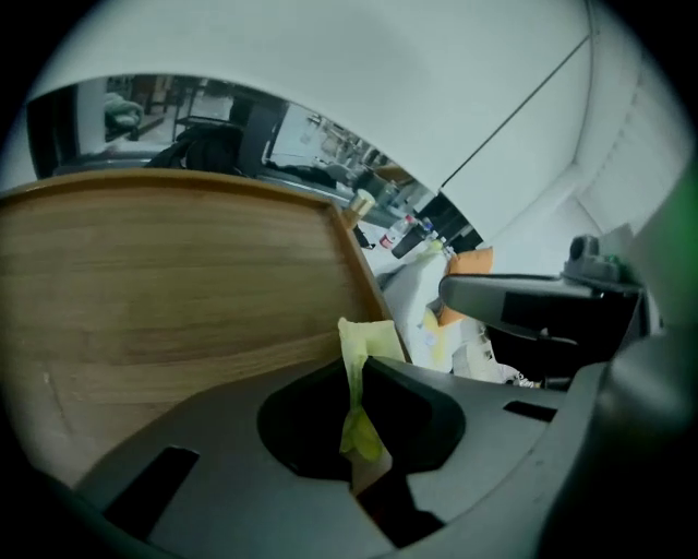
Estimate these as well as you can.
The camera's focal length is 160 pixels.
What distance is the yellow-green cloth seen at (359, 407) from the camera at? 3.7 inches
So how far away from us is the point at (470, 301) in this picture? 3.9 inches
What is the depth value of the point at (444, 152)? 22.1 inches
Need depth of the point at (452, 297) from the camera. 4.4 inches
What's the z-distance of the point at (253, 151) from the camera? 15.2 inches
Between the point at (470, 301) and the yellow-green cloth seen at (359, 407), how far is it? 4.1 inches
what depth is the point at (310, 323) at 4.5 inches
